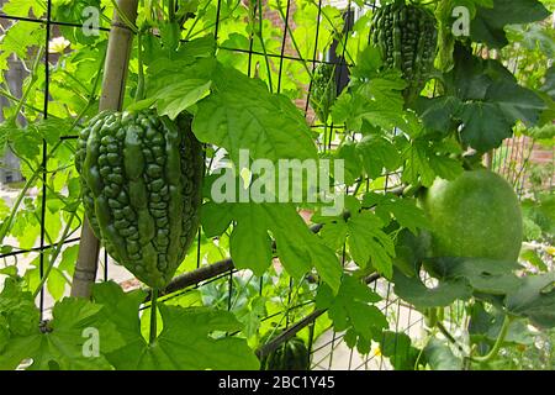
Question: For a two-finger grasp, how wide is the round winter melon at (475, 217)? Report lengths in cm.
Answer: 14.4 centimetres

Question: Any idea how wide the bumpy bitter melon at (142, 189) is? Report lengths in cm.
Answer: 9.0 centimetres

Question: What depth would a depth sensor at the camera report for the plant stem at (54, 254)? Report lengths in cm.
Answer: 74.8 centimetres

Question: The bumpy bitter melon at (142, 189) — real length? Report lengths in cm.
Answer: 13.3 centimetres

